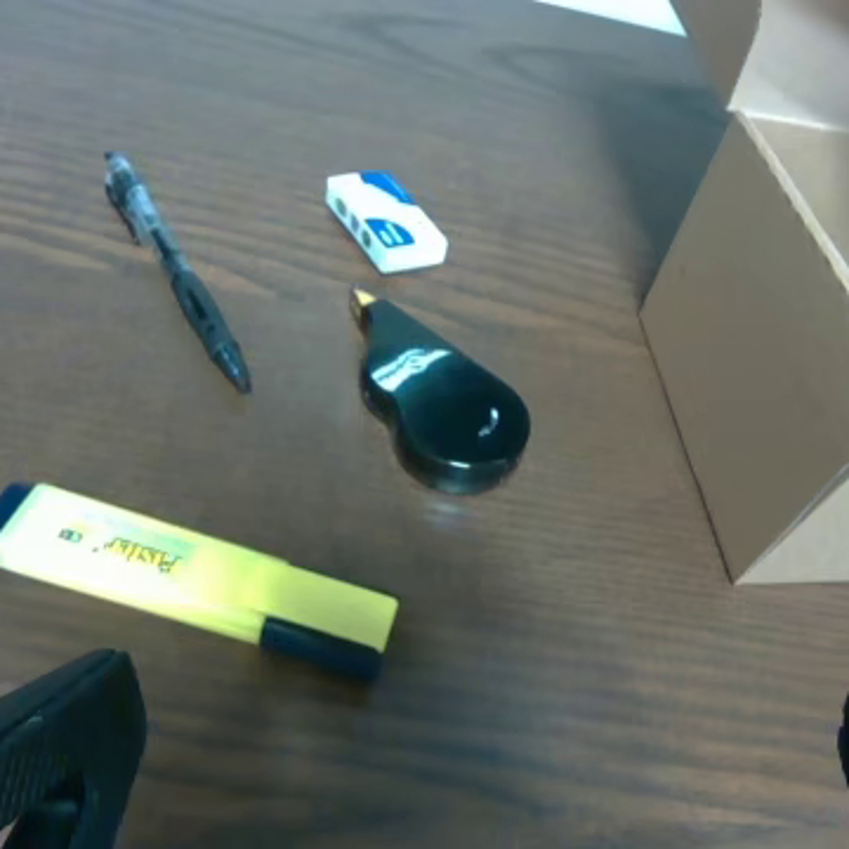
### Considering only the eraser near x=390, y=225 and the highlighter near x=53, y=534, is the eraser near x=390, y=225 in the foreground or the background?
The background

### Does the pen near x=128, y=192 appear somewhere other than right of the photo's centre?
Yes

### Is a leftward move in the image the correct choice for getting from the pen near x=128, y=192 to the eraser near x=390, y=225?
No

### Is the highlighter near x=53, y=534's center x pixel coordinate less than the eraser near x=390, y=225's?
Yes

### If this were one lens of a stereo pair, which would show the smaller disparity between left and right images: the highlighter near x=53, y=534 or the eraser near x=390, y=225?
The eraser

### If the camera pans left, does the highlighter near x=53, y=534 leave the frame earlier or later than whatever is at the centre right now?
Later

